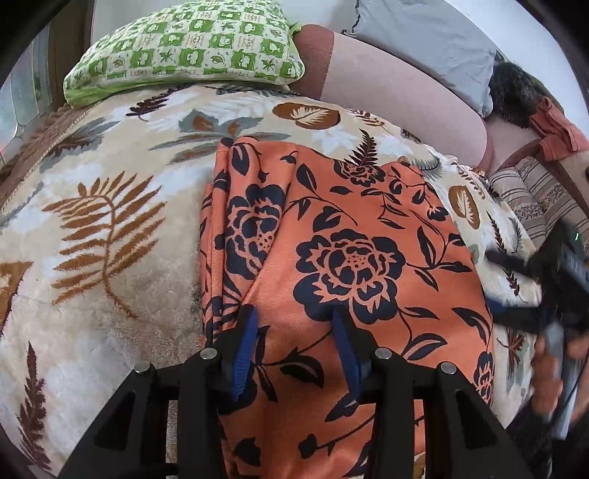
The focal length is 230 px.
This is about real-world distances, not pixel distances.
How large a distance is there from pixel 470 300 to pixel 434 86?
681 mm

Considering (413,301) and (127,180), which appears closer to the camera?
(413,301)

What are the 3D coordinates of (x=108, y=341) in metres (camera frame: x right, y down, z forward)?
(-0.114, 0.054, 0.097)

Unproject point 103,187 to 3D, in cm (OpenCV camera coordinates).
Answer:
(-19.3, -6.8, 16.3)

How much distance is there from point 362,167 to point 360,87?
0.41 meters

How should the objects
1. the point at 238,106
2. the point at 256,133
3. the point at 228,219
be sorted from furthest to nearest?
the point at 238,106
the point at 256,133
the point at 228,219

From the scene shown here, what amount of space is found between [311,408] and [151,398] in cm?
7.6

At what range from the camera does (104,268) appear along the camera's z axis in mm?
123

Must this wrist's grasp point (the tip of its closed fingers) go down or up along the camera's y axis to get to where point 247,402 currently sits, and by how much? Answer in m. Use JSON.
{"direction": "down", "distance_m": 0.037}

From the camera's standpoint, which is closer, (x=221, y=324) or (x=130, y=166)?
(x=221, y=324)

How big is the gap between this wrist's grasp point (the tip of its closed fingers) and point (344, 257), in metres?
0.04

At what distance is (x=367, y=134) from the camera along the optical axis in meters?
0.38

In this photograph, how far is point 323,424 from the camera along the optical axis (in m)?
0.09

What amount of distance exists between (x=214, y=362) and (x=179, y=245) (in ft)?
0.37

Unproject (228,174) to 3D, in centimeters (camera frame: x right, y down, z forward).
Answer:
(-4.5, -5.5, 14.7)

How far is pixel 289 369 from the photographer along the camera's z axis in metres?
0.10

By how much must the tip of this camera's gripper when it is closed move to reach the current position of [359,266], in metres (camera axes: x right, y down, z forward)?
(0.041, -0.027, 0.005)

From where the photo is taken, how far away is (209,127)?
0.839 ft

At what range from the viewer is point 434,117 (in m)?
0.48

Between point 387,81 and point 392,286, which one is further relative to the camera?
point 387,81

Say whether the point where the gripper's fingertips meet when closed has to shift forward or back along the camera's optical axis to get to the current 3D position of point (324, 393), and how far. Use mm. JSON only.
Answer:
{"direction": "back", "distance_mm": 32}

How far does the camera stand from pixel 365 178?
0.20 meters

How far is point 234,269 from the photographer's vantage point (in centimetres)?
11.9

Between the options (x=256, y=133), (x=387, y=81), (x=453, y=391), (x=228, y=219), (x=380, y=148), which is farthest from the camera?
(x=387, y=81)

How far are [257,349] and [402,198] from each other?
19.0cm

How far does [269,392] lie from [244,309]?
4.4 cm

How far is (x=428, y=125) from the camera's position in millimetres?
494
